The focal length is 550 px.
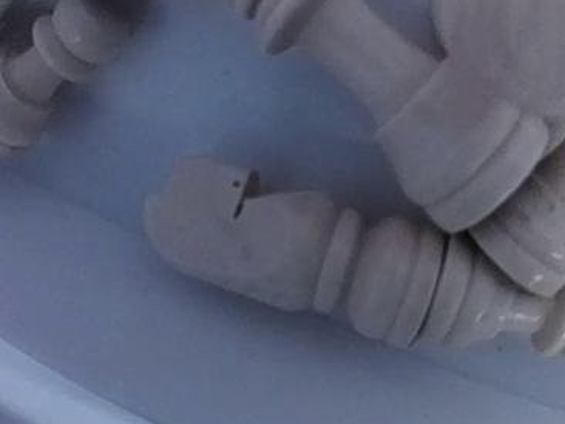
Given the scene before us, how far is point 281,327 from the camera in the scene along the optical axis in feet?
0.25

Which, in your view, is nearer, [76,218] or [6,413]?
[76,218]

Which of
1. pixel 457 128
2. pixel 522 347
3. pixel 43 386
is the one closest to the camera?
pixel 457 128

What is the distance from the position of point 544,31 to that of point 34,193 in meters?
0.08

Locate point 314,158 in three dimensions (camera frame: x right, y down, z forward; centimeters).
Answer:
(0.4, -0.7, 7.3)

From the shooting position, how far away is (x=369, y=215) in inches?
2.91

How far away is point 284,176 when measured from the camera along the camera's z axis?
0.07 metres

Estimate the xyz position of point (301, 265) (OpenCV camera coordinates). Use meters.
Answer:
(0.002, 0.006, 0.064)

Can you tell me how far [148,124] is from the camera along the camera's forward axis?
0.255 ft

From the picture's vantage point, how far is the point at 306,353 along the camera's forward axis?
2.90 inches

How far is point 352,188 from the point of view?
0.241 feet

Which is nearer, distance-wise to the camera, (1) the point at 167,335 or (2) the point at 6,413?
(1) the point at 167,335

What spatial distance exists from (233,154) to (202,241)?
0.050 ft

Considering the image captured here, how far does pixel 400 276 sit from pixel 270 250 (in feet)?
0.05

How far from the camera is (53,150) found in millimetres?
83

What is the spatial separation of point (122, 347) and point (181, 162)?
24 millimetres

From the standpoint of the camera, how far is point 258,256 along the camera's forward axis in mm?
65

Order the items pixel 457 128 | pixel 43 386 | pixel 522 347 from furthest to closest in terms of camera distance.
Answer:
pixel 43 386 → pixel 522 347 → pixel 457 128

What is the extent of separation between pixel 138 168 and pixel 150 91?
0.01 metres

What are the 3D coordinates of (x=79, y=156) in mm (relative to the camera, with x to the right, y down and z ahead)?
(-32, -9, 82)

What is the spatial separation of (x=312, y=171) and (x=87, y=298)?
0.115 feet

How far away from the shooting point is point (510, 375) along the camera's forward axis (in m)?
0.08
